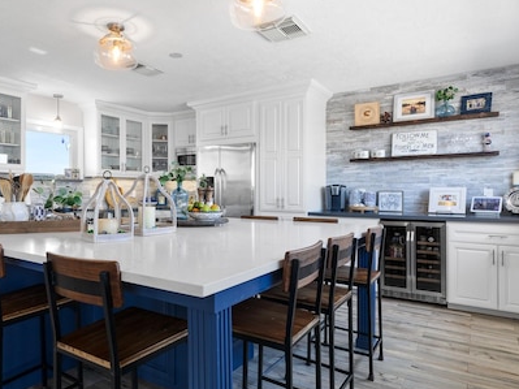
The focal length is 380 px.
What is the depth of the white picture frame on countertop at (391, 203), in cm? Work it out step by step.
Endpoints: (376, 202), (404, 202)
True size ≈ 32.9 cm
Size in pixels = 404 - 376 = 28 px
Depth = focal length × true size / size in pixels = 380 × 32.9 / 28 = 446.5 cm
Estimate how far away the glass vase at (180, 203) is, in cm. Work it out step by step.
Endpoints: (176, 182), (186, 218)
True size ≈ 27.9 cm
Size in pixels = √((186 - 176)² + (218 - 182)²) = 37 px
Depth = focal length × true size / size in pixels = 380 × 27.9 / 37 = 286.5 cm
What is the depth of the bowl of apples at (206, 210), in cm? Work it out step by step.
Endpoints: (188, 211), (224, 213)
True size ≈ 25.4 cm
Size in pixels = √((224 - 188)² + (213 - 211)²) = 36 px
Depth = focal length × true size / size in pixels = 380 × 25.4 / 36 = 268.1 cm
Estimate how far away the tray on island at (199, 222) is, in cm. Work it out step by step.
Endpoints: (177, 222), (228, 222)
True size ≈ 35.4 cm
Size in pixels = 228 - 177 = 51 px
Depth = focal length × true size / size in pixels = 380 × 35.4 / 51 = 263.8 cm
